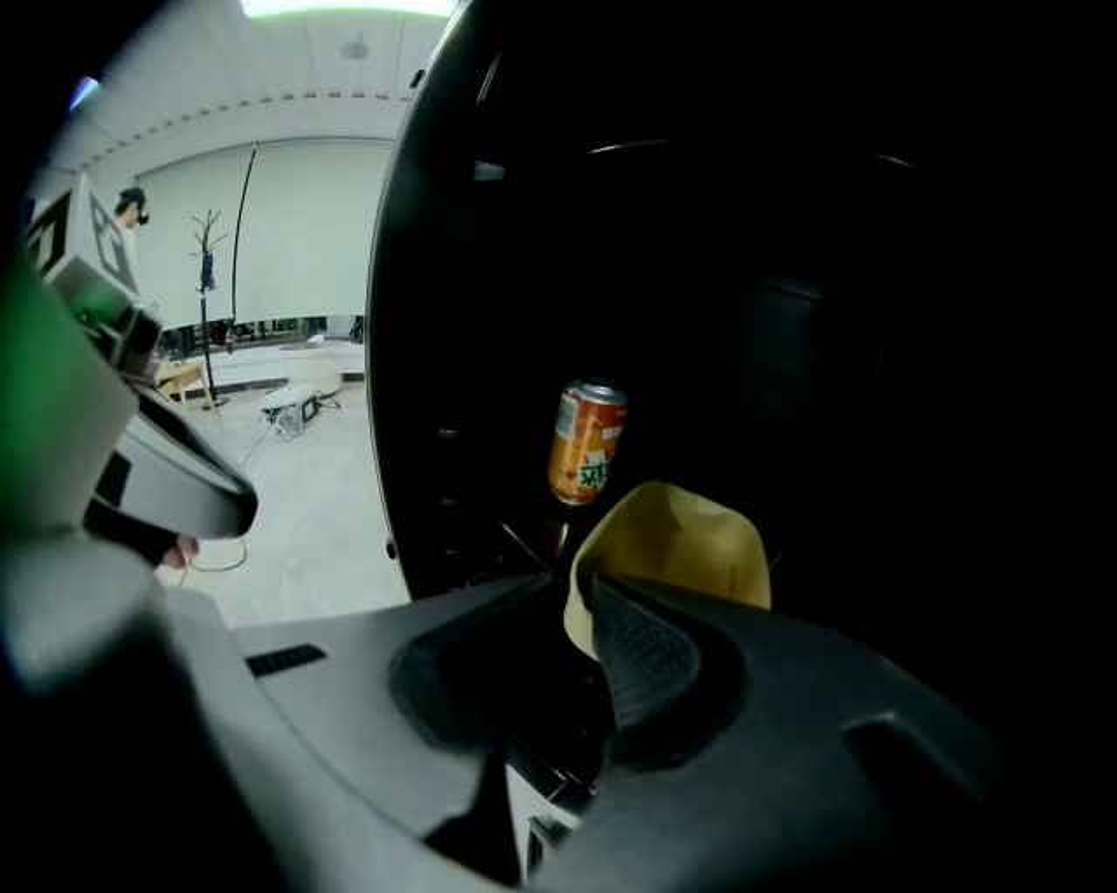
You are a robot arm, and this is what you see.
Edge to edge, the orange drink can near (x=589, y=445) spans 0.055 metres.
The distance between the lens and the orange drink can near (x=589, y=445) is 0.222 metres.
